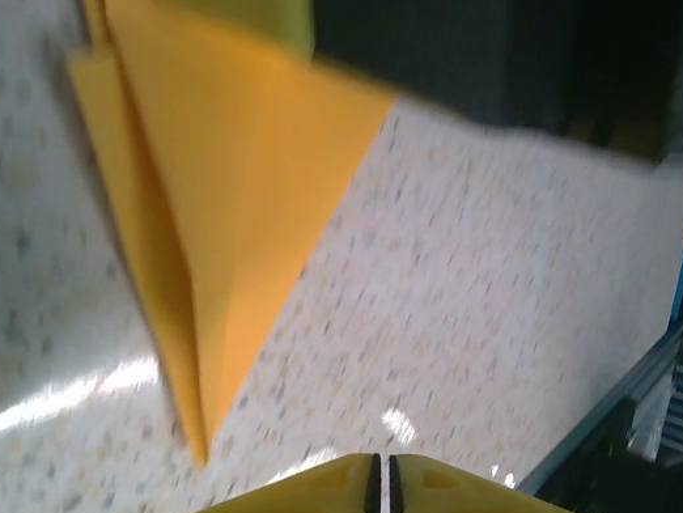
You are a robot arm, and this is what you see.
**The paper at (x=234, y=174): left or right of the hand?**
Left.

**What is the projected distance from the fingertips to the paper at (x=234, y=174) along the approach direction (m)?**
0.053 m.

